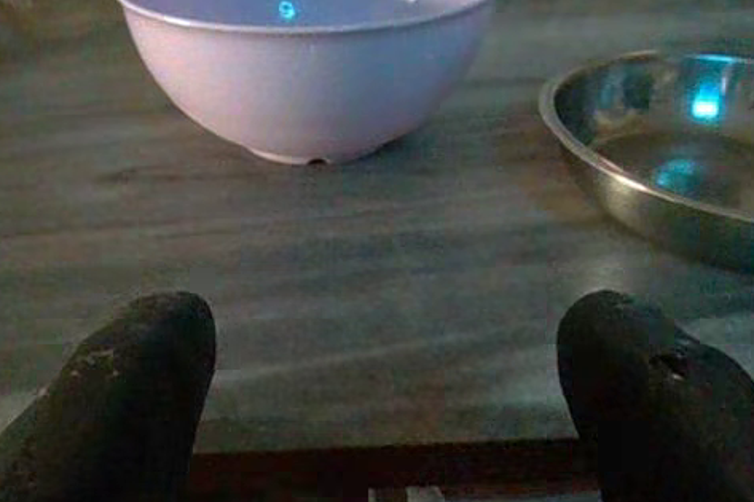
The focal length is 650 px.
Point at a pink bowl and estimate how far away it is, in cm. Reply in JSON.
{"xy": [306, 39], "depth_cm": 20.3}
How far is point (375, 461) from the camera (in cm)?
16.2
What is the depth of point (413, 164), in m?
0.256
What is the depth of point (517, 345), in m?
0.186
